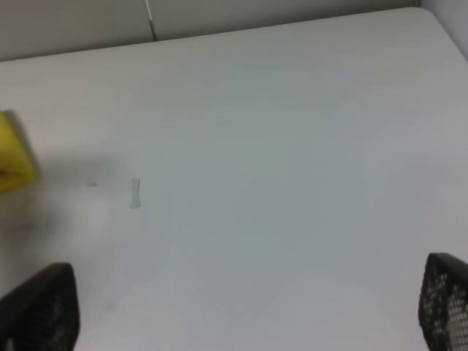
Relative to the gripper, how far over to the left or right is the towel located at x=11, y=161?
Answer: Left: 24.1 centimetres.
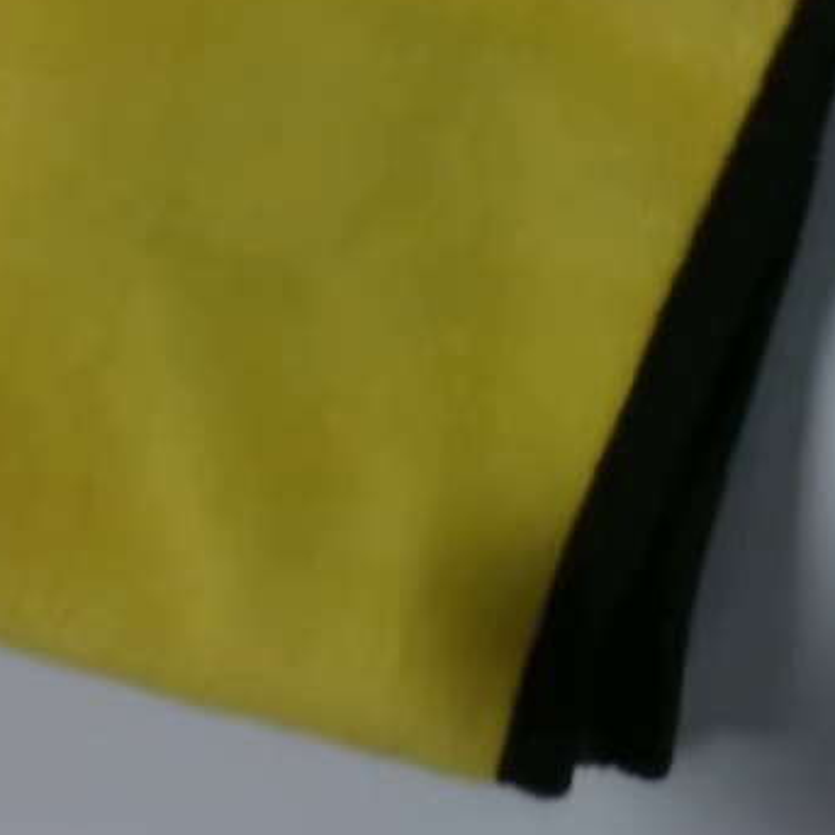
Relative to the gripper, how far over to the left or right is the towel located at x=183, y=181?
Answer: Left: 3.2 centimetres.
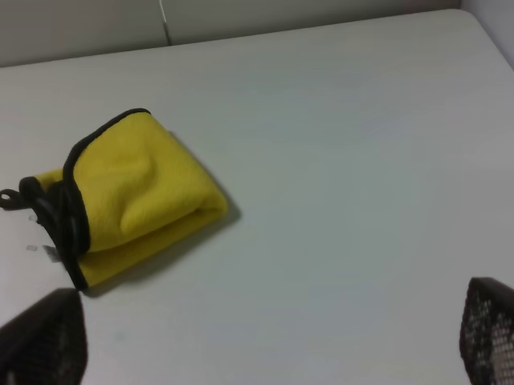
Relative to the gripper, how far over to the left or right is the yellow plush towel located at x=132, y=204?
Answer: Left: 10.6 centimetres.
